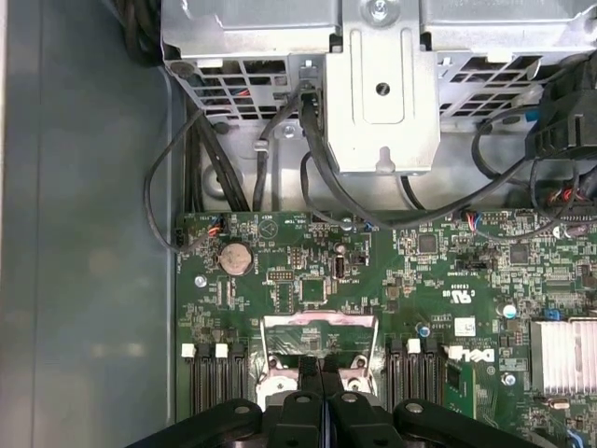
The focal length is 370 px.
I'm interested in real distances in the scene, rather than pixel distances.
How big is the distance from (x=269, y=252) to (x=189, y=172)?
0.080 metres

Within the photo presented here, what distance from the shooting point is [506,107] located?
0.231 meters

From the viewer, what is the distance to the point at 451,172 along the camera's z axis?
25.1cm

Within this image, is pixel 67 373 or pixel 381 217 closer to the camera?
pixel 67 373

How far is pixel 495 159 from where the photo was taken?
252mm

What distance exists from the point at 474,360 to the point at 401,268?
0.074 meters

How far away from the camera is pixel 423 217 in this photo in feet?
0.750

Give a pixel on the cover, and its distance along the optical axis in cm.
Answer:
(347, 319), 19.1 cm

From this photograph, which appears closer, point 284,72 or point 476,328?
point 284,72

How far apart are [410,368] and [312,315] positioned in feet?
0.281

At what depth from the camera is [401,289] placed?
9.29 inches

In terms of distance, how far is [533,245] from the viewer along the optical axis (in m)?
0.235

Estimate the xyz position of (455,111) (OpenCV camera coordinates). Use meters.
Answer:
(0.102, -0.075, 0.235)

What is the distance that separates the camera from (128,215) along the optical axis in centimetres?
18.2

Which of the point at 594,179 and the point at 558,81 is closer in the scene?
the point at 558,81

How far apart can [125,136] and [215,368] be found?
0.481 feet

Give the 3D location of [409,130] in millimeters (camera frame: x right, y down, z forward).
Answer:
(49, -42, 158)

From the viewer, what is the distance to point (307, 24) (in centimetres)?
16.2
